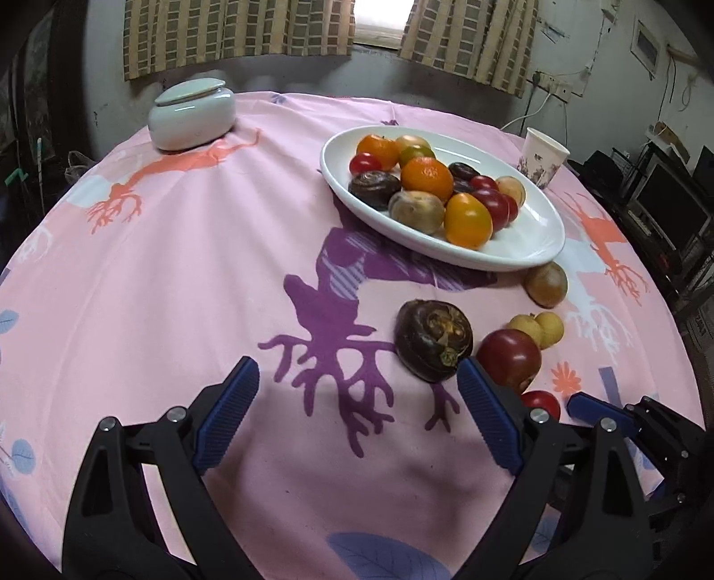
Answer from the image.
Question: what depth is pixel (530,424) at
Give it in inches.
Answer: 2.5 in

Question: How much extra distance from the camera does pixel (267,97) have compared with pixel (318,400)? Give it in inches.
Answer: 11.8 in

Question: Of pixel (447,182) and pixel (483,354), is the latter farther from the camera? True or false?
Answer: false

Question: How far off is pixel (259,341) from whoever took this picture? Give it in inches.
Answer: 5.6 in

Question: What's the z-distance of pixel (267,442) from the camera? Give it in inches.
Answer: 4.3 in

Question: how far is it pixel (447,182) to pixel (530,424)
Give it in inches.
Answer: 7.6 in

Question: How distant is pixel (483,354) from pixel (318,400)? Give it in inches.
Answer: 3.5 in

